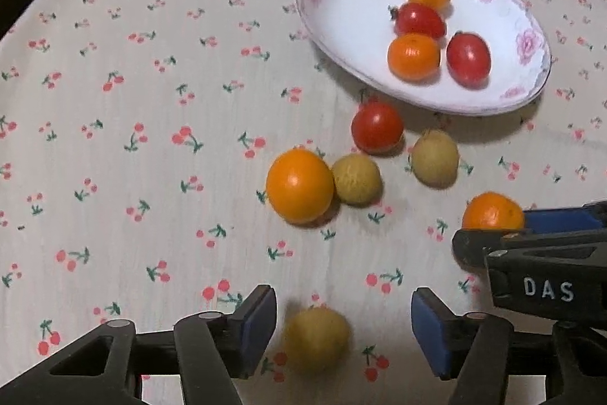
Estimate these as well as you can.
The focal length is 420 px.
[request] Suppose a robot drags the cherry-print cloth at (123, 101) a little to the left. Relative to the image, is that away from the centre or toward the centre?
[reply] Away from the centre
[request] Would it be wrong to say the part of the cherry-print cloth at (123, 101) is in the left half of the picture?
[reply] No
